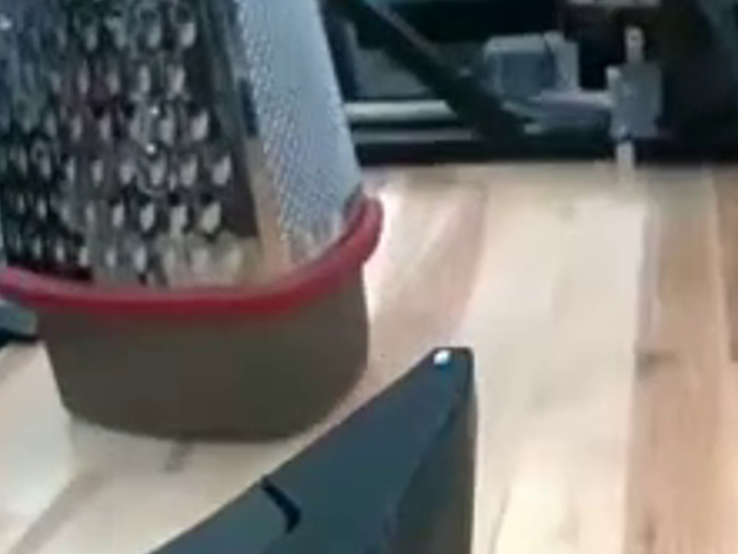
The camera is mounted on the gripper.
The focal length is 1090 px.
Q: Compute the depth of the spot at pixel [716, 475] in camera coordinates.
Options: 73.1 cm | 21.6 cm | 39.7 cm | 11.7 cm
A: 39.7 cm
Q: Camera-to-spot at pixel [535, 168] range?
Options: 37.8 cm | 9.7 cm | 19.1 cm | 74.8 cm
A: 74.8 cm
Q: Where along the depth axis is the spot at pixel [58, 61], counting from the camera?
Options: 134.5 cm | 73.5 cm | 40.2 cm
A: 40.2 cm
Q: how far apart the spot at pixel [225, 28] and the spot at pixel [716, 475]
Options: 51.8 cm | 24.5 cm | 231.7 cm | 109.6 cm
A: 24.5 cm
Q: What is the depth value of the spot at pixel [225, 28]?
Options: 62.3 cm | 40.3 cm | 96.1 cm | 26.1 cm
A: 40.3 cm
